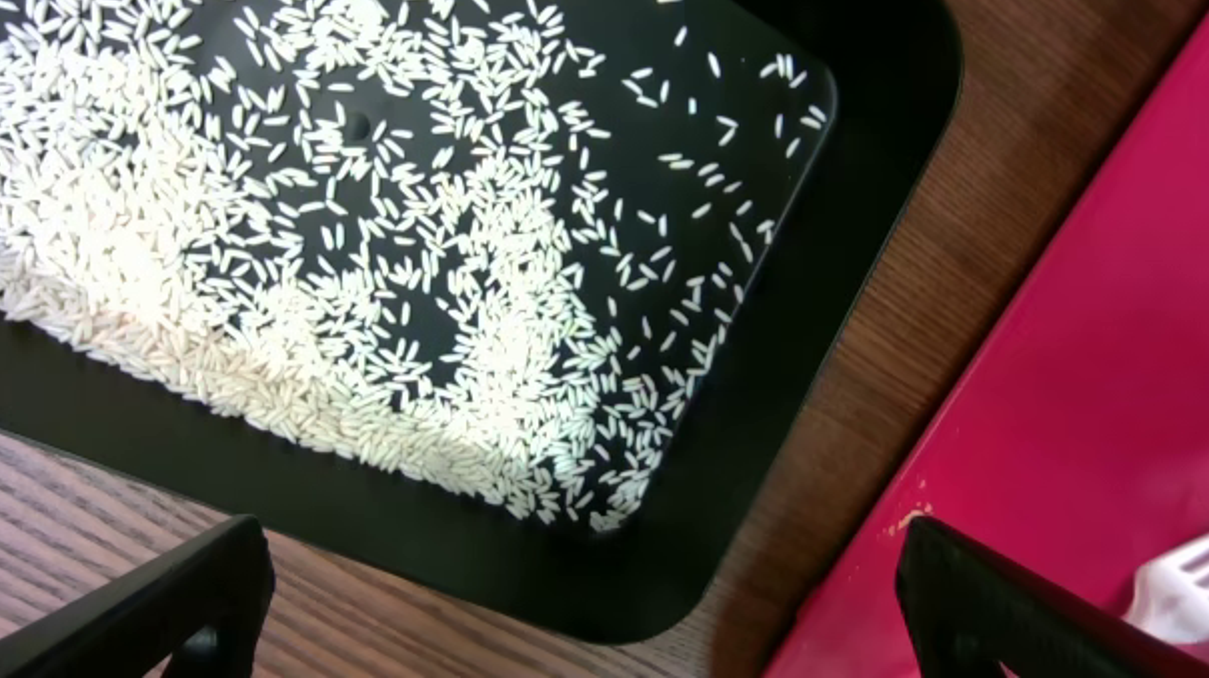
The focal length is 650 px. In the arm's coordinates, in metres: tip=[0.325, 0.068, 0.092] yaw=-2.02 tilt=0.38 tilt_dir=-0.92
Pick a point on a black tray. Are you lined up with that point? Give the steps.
Black tray: pixel (603, 589)
Where the gripper would land: (527, 393)
Error right in the image ~ 0.021 m
Error up in the image ~ -0.054 m
Image right, in the arm's axes = (cos(yaw), sin(yaw)) = (cos(-2.02), sin(-2.02)) = (-0.434, -0.901)
Image up, in the arm's axes = (-sin(yaw), cos(yaw)) = (0.901, -0.434)
Move = error right * image right + error up * image up = 0.021 * (-0.434, -0.901) + (-0.054) * (0.901, -0.434) = (-0.058, 0.005) m
New position = tip + move = (0.325, 0.068) + (-0.058, 0.005) = (0.267, 0.073) m
Distance to move = sqrt((-0.058)**2 + 0.005**2) = 0.058 m
Lined up (within 0.02 m)? 0.058 >= 0.02, so no
